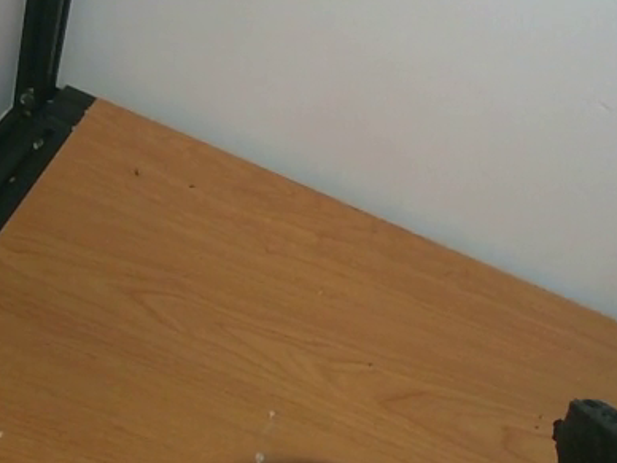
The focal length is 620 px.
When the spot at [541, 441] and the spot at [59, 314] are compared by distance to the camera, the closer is the spot at [59, 314].
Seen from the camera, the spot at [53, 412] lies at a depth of 14.4 inches.
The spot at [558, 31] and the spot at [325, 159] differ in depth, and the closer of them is the spot at [558, 31].
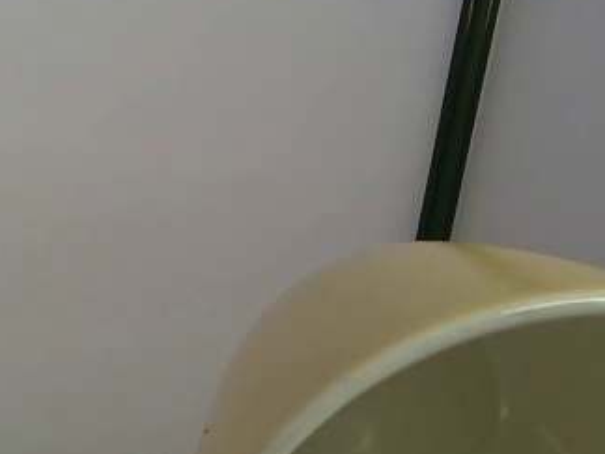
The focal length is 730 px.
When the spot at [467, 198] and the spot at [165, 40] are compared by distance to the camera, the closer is the spot at [165, 40].
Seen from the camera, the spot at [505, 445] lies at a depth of 5.6 inches.
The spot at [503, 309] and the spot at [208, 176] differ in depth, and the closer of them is the spot at [503, 309].
